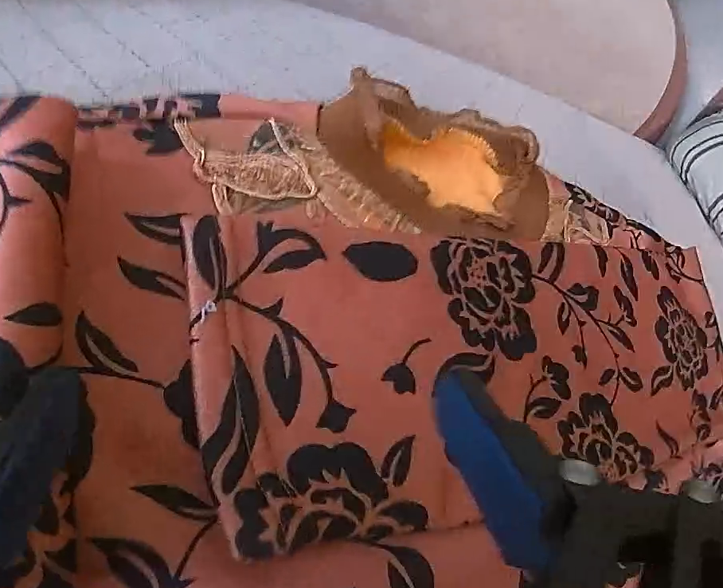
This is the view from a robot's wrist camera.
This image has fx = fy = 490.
Please report the distance between the lens and the surface at column 342, row 200.
[A] 0.153 m
[B] 0.061 m
[C] 0.096 m
[D] 0.243 m
D
Please report the distance between the lens and the surface at column 466, row 63.
[A] 0.891 m
[B] 0.450 m
B
Please report the distance between the lens and the surface at column 670, row 288.
[A] 0.245 m
[B] 0.356 m
[C] 0.750 m
[D] 0.517 m
B
Please report the distance between the lens and the surface at column 175, row 51.
[A] 0.063 m
[B] 0.259 m
[C] 0.031 m
[D] 0.127 m
B
Please report the distance between the lens and the surface at column 549, row 477.
[A] 0.080 m
[B] 0.046 m
[C] 0.026 m
A
Please report the distance between the lens and the surface at column 45, row 185.
[A] 0.130 m
[B] 0.206 m
A
Say the depth of the surface at column 265, row 373.
[A] 0.089 m
[B] 0.162 m
B
Distance from the surface at column 342, row 200 to the surface at column 466, row 63?
[A] 0.777 m
[B] 0.482 m
[C] 0.185 m
[D] 0.299 m
D
